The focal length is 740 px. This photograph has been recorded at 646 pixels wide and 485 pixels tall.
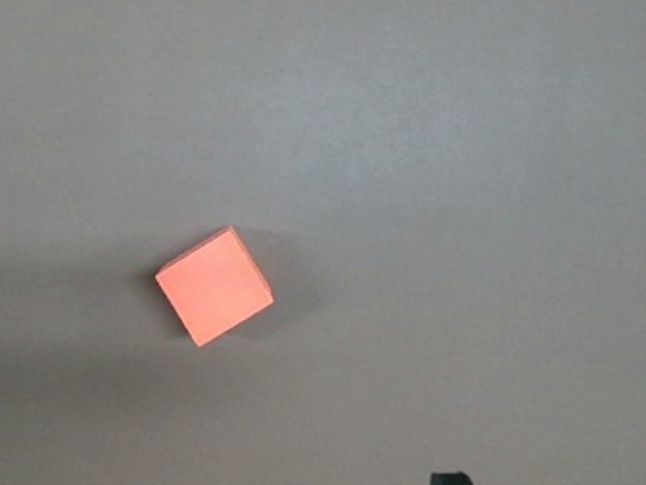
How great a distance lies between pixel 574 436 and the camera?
0.621m

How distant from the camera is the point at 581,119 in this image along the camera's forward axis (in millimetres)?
599

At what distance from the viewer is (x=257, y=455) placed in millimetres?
589

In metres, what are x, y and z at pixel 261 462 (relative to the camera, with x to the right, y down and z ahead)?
(-0.049, 0.174, 0.590)

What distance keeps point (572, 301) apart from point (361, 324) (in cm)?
17.1

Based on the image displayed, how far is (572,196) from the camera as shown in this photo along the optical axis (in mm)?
604

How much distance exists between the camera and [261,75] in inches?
22.23

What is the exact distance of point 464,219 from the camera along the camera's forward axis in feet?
1.950

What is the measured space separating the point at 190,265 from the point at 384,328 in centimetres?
17.0

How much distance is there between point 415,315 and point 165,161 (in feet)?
0.751

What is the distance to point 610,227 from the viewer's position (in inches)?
24.00

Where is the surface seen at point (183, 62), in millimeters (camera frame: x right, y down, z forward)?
(-107, -138, 556)

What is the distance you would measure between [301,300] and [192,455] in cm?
15.0

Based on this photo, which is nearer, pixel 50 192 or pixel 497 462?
pixel 50 192

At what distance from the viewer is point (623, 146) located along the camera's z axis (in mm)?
605

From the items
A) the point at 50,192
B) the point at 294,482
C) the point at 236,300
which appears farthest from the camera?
the point at 294,482

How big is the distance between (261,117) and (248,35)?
6.4cm

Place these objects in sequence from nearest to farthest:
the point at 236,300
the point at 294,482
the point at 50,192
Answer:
the point at 236,300, the point at 50,192, the point at 294,482

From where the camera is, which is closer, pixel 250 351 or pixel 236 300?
pixel 236 300

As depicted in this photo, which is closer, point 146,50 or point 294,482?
point 146,50

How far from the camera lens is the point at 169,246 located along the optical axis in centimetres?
56.7

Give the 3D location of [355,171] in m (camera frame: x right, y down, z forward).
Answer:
(0.024, -0.056, 0.580)

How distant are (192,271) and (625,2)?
0.399 meters
